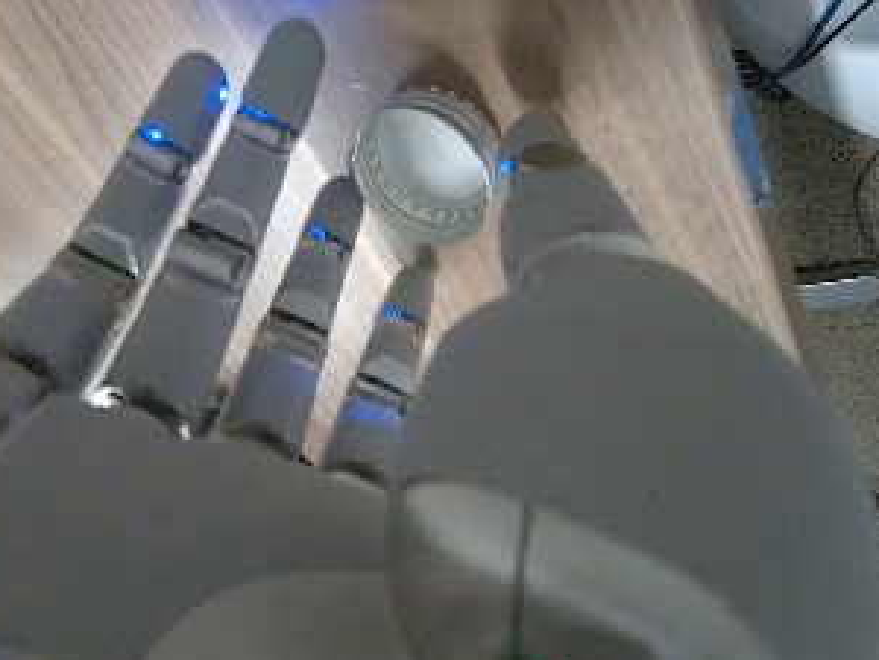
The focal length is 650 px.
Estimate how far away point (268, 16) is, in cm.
17.2
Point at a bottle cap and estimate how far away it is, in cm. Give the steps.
Location: (429, 165)
Edges: (380, 217), (482, 115)
Span in pixels = sqrt((482 - 380)^2 + (217 - 115)^2) = 144 px
Physical span: about 4.0 cm
Distance from the camera = focal length * physical span / span in pixels = 650 * 4.0 / 144 = 18.1 cm
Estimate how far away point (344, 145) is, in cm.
18.9
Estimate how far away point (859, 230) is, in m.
1.019
